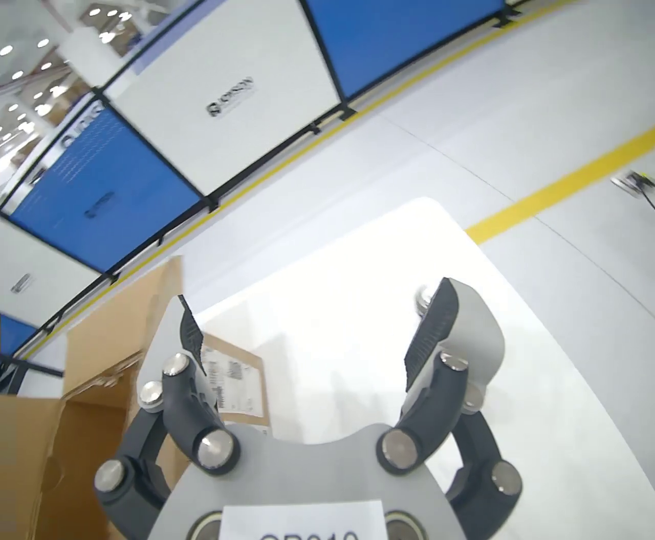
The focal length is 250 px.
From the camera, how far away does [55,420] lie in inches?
14.45

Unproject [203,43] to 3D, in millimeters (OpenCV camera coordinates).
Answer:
(-817, -1570, 1596)

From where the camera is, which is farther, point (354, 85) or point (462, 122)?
point (354, 85)

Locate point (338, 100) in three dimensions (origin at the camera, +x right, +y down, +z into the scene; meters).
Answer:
(0.143, -1.453, 2.069)

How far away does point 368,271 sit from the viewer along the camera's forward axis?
42.2 cm

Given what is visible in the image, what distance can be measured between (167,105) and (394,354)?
7.754 feet

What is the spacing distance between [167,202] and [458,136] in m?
2.399

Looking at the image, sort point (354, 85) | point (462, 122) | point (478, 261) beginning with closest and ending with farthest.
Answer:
point (478, 261), point (462, 122), point (354, 85)

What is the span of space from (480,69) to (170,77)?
2239mm

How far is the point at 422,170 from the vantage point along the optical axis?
138.1cm

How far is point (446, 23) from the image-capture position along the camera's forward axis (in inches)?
71.98

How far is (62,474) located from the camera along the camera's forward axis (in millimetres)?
339

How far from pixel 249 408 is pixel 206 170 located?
234.6 cm

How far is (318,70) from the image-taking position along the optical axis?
188.6 centimetres

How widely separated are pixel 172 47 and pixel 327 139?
125.9cm

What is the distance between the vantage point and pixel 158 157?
6.567 ft

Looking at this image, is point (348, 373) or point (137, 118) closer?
point (348, 373)

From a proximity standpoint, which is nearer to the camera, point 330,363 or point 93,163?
point 330,363

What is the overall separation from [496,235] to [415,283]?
2.675ft

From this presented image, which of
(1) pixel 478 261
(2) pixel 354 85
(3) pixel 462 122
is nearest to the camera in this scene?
(1) pixel 478 261

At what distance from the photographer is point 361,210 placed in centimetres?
143.5

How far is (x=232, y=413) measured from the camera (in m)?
0.311

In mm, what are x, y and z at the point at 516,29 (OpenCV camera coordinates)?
(1571, -1948, 1751)
